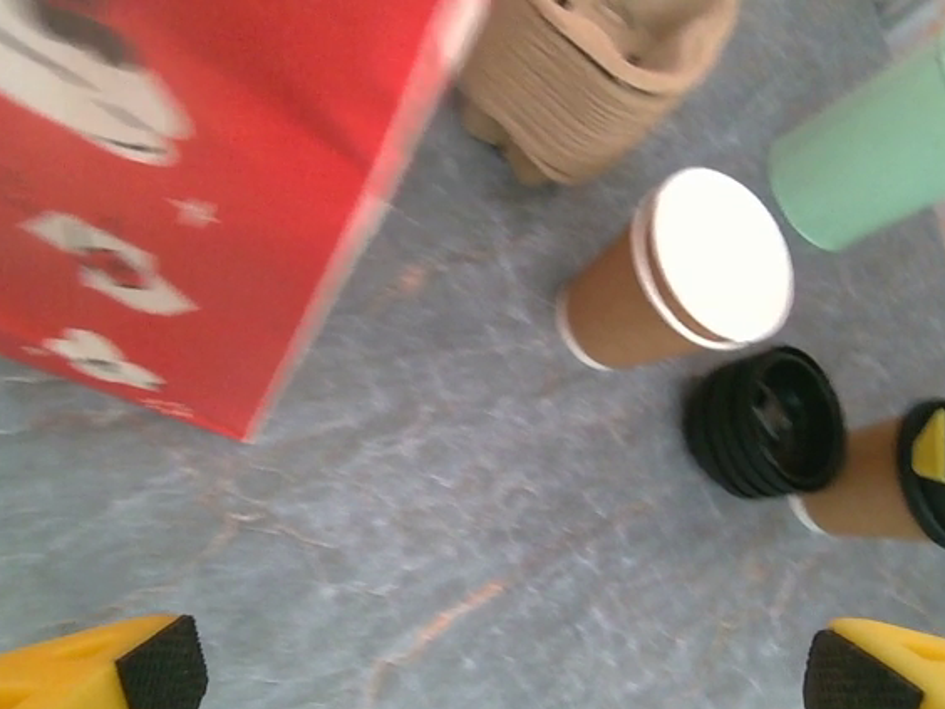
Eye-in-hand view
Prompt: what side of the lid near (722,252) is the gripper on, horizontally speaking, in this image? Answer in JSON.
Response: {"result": "left"}

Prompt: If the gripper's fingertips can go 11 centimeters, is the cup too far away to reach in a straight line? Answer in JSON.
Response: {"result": true}

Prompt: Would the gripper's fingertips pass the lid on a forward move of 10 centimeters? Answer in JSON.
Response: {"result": false}

